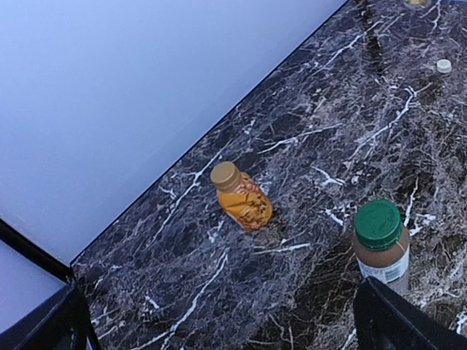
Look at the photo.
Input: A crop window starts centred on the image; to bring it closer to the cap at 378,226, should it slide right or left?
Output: right
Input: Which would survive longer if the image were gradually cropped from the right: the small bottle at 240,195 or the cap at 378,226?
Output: the small bottle
